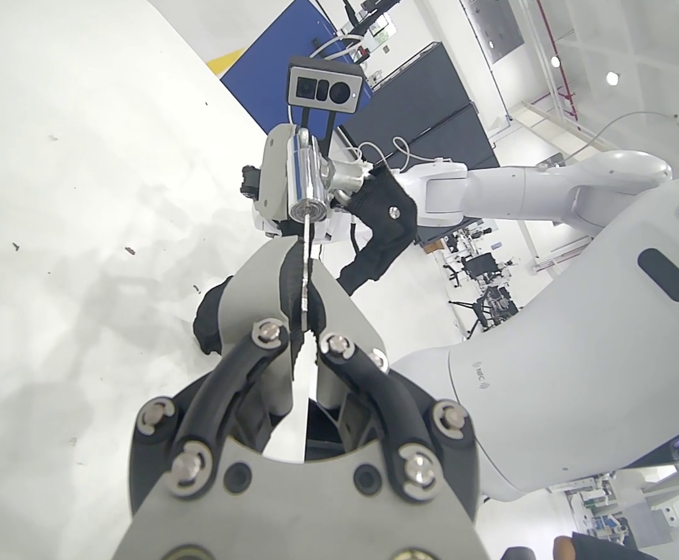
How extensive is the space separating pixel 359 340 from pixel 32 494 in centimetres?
23.1

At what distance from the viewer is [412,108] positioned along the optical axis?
3.473 m

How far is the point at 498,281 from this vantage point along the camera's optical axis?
17.760 feet

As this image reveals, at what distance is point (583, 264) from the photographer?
40.6 centimetres

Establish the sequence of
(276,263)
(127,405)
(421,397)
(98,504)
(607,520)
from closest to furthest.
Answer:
(421,397)
(276,263)
(98,504)
(127,405)
(607,520)

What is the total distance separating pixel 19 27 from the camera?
0.839 feet

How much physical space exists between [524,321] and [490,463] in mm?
188

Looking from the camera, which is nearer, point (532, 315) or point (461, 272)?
point (532, 315)

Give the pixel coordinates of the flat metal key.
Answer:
(306,234)

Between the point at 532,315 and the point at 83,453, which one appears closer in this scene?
the point at 83,453

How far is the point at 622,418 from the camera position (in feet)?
1.070

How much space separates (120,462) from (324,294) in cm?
22.2

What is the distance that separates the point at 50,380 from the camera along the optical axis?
7.40 inches

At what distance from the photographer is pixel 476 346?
0.467 m

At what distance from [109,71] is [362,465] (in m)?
0.535

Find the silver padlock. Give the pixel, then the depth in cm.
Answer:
(301, 174), 16.3 cm

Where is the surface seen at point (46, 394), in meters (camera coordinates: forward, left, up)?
(0.183, 0.200, -0.080)

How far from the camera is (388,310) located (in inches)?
112.42

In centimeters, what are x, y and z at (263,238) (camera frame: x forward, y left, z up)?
(49.7, 12.6, 6.9)
